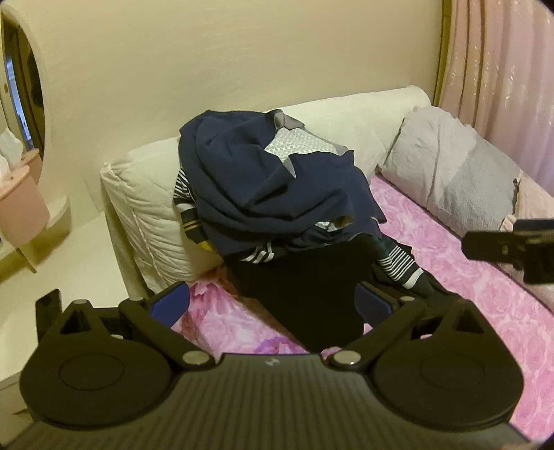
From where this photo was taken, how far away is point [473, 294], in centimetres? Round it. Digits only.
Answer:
46
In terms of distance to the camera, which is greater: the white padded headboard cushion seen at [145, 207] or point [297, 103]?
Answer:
point [297, 103]
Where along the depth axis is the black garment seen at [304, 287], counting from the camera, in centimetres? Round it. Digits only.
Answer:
43
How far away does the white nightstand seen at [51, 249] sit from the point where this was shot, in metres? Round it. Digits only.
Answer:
0.37
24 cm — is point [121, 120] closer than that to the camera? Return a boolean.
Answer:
False
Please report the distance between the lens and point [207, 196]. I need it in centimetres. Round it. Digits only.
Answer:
40
